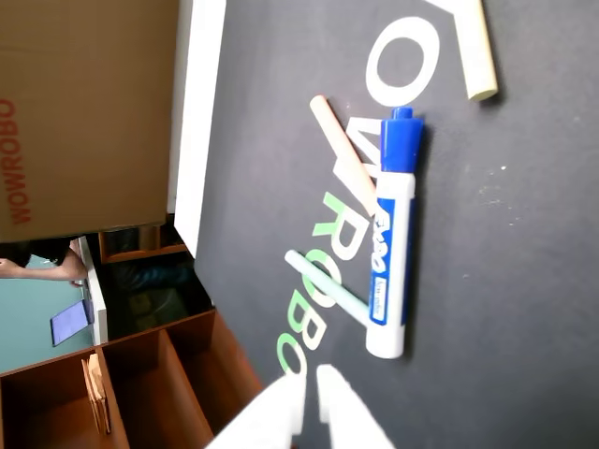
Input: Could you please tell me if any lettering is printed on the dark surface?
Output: Yes, there is.
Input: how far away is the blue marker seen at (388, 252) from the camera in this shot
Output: 15.4 centimetres
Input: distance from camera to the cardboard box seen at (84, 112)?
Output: 40.7 centimetres
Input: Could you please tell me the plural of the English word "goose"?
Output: Geese
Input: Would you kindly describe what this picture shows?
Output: A marker and several chalk-like sticks lie on a dark mat with printed letters, with a cardboard box and wooden shelves in the background and a pale gripper at the bottom edge.
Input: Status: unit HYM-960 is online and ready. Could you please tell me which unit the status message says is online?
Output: The unit that is online is HYM-960.
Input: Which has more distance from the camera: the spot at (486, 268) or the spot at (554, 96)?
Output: the spot at (486, 268)
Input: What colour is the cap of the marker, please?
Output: Blue
